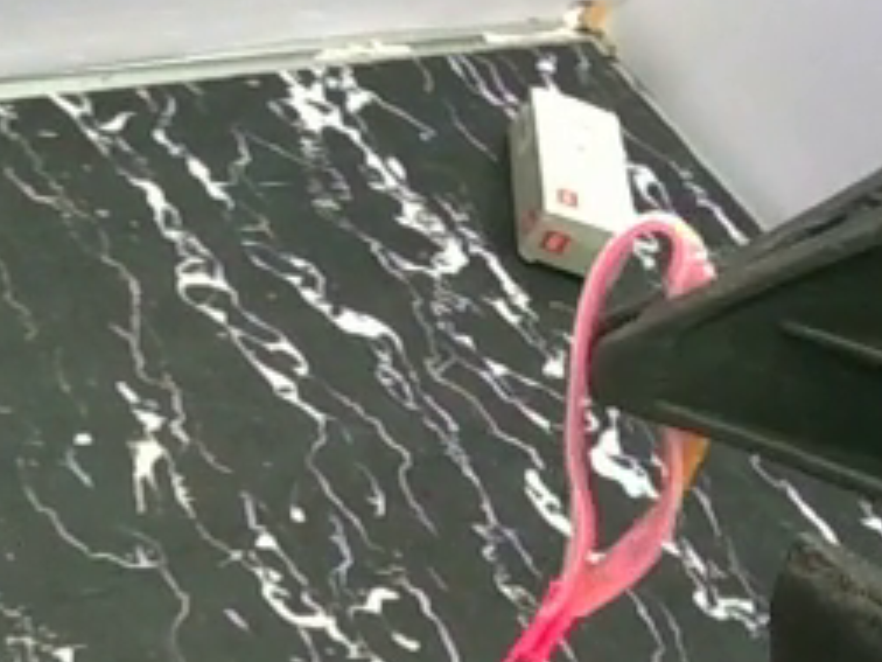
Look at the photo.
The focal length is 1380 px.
[request] Tell me the distance from the camera to the pink strap at (593, 579).
[reply] about 10.9 in
[request] The small white box at (568, 148) — how wide is it in reality?
[reply] about 2.5 in
[request] The small white box at (568, 148) to the pink strap at (593, 579), how far?
[reply] about 20.0 in
[request] How far away from the viewer does the small white box at (568, 148) sit?
[reply] about 29.6 in
